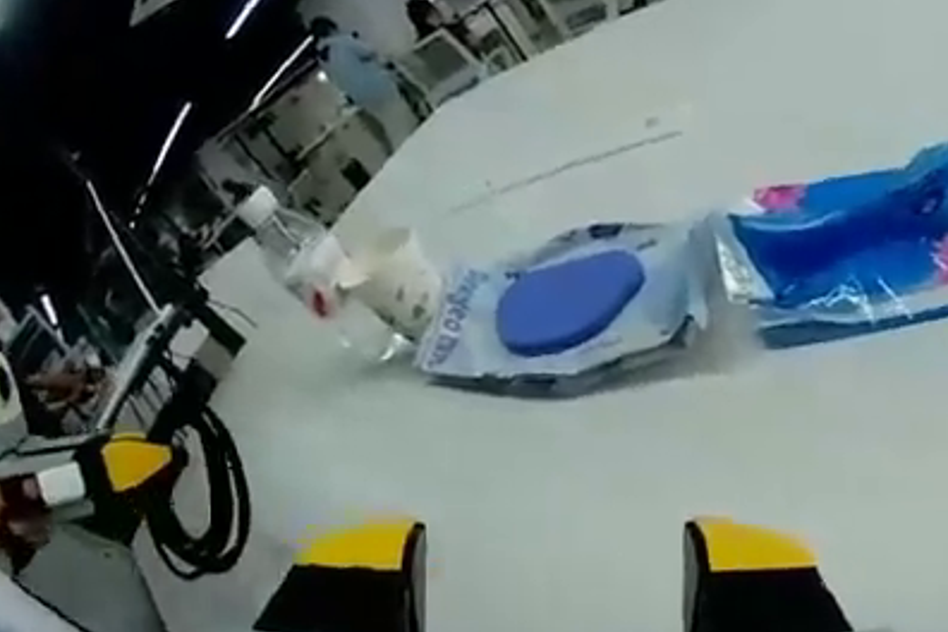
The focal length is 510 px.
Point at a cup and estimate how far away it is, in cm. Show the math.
Pixel: (391, 276)
Edges: (373, 310), (423, 248)
Size in the image = sqrt((423 - 373)**2 + (310 - 248)**2) = 80 px
Actual size ~ 5.8 cm
Depth = focal length * actual size / size in the image = 510 * 5.8 / 80 = 37.0 cm
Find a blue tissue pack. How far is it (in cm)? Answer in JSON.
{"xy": [870, 252], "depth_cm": 20.5}
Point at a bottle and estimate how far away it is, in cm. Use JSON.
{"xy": [307, 259], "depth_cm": 36.1}
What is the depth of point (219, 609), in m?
0.298
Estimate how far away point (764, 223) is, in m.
0.230
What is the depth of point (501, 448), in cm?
27.1
